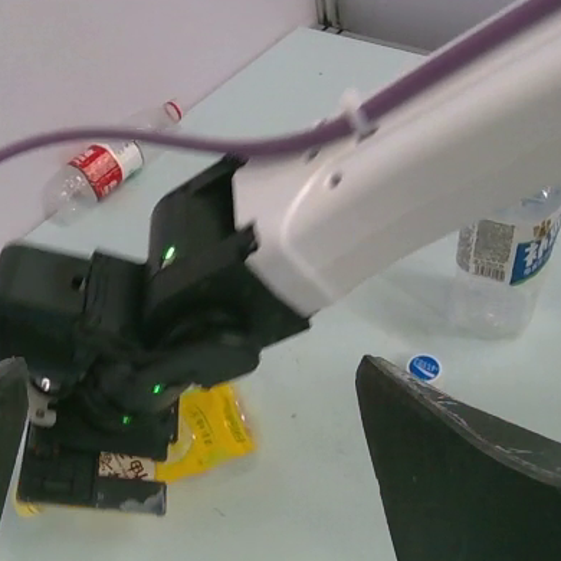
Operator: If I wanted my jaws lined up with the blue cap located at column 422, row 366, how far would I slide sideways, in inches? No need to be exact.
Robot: 8 in to the right.
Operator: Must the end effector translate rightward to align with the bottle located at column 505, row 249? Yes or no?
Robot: Yes.
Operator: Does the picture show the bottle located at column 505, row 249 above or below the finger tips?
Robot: Above.
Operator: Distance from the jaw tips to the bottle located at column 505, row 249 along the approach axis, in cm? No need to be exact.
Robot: 20 cm.
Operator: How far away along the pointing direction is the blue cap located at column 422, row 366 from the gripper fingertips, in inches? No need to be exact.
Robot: 7 in.
